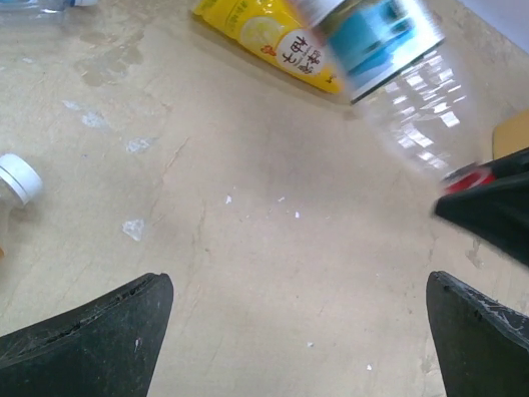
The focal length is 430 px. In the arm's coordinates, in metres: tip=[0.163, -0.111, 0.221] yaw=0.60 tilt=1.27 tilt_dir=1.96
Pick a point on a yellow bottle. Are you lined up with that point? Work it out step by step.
Yellow bottle: pixel (239, 4)
Spot straight below the gripper: (143, 330)
Gap right in the picture ~ 0.028 m
Gap up in the picture ~ 0.274 m
Picture right, in the arm's axes = (cos(yaw), sin(yaw)) = (cos(0.60), sin(0.60)) = (0.825, 0.565)
Picture up, in the arm's axes = (-sin(yaw), cos(yaw)) = (-0.565, 0.825)
Move = gap right * picture right + gap up * picture up = 0.028 * (0.825, 0.565) + 0.274 * (-0.565, 0.825) = (-0.132, 0.242) m
Target = tip + move = (0.163, -0.111) + (-0.132, 0.242) = (0.031, 0.131) m
Length of the move = sqrt((-0.132)**2 + 0.242**2) = 0.276 m
Lined up (within 0.02 m)? 0.276 >= 0.02, so no
